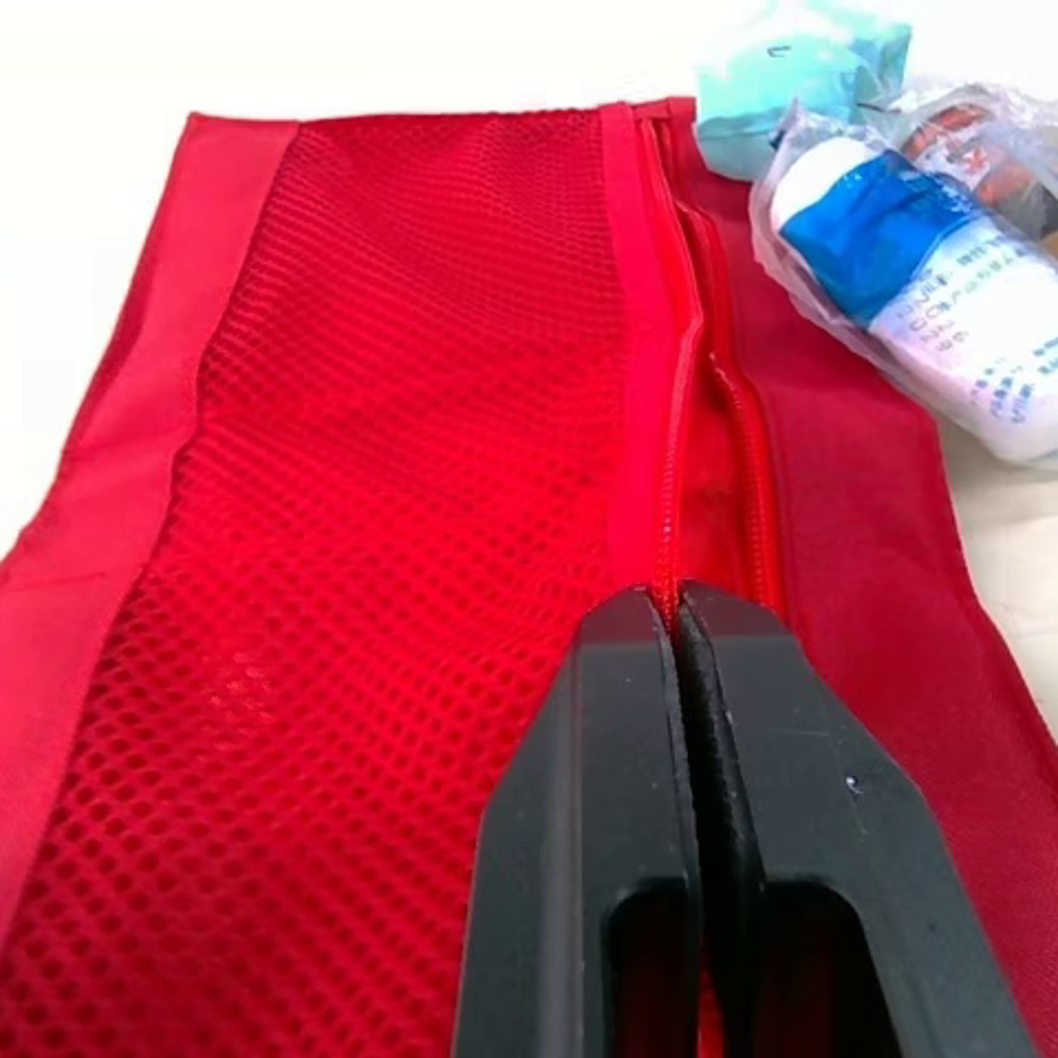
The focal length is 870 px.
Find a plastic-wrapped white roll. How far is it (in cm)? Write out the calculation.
Location: (1019, 351)
Endpoints: (899, 368), (1002, 225)
Span in the image = sqrt((1002 - 899)^2 + (368 - 225)^2) = 176 px
True span: about 3.2 cm
Distance from the camera = focal length * true span / span in the image = 870 * 3.2 / 176 = 15.8 cm
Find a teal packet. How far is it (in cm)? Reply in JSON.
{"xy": [829, 56], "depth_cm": 19.6}
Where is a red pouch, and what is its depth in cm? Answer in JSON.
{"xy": [446, 380], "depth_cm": 15.5}
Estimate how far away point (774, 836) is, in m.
0.06
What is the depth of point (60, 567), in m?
0.14
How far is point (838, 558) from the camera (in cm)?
13.8
